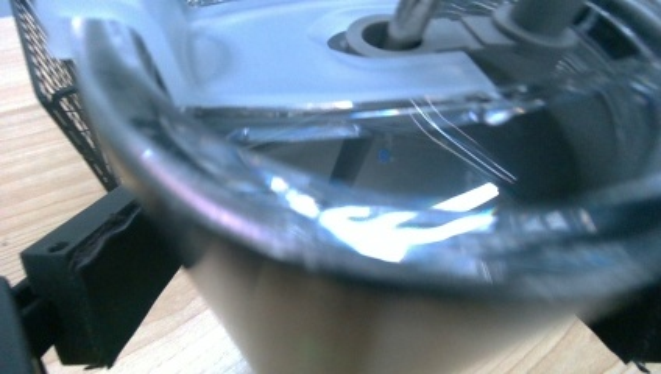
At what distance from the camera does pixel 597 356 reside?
0.176 metres

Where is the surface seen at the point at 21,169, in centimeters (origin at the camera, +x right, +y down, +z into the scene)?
(-21.6, -1.3, 23.4)

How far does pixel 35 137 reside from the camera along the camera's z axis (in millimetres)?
252

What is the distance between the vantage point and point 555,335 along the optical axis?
182 mm

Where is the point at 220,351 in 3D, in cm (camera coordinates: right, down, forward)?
(-5.6, 8.3, 17.1)

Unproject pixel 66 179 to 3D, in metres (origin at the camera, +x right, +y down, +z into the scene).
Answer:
(-0.181, -0.005, 0.230)

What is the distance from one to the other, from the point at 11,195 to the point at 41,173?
0.069 ft

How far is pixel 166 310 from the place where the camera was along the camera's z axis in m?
0.182

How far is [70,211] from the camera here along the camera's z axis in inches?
8.47

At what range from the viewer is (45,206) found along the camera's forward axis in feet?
0.711

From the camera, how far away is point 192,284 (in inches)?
7.48

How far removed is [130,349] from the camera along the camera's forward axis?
0.555 ft

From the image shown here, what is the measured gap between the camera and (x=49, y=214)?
214 mm
